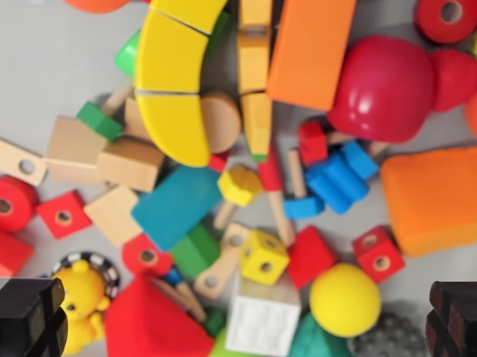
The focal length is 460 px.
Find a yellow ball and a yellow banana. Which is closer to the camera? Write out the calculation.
Yellow ball: at (344, 299), depth ≈ 38.3 cm
Yellow banana: at (177, 62), depth ≈ 30.2 cm
Comparison: 30.2 < 38.3
Answer: yellow banana
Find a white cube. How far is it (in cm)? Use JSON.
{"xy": [262, 318], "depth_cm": 39.2}
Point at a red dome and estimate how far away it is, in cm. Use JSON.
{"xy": [383, 88], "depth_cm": 31.0}
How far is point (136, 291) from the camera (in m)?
0.40
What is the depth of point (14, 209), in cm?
39.3
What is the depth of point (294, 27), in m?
0.30
